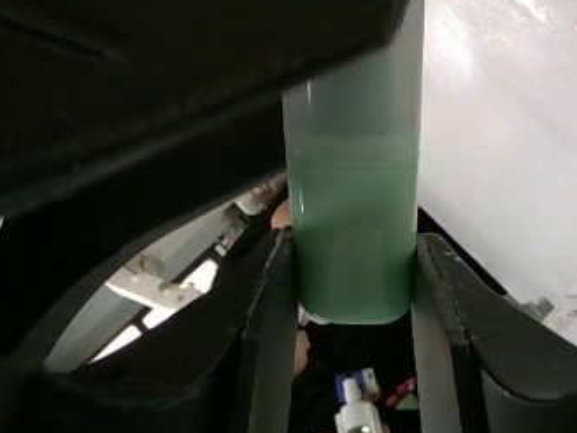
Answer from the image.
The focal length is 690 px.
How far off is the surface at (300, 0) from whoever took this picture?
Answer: It's 3.1 in away.
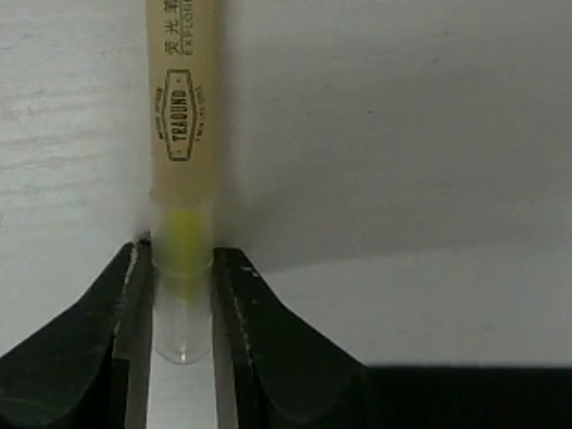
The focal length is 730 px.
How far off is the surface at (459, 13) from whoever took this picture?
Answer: It's 4.9 in away.
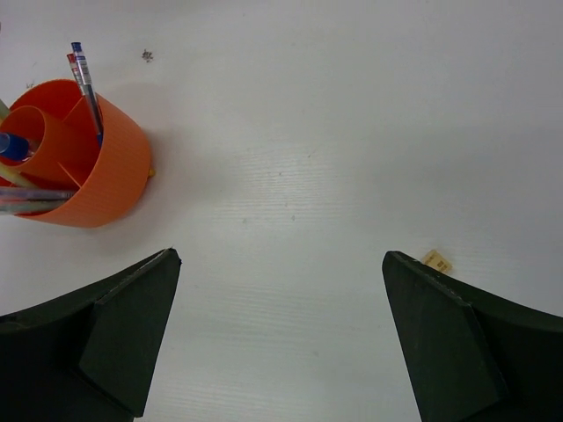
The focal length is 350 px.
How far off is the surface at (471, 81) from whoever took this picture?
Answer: It's 13.3 in away.
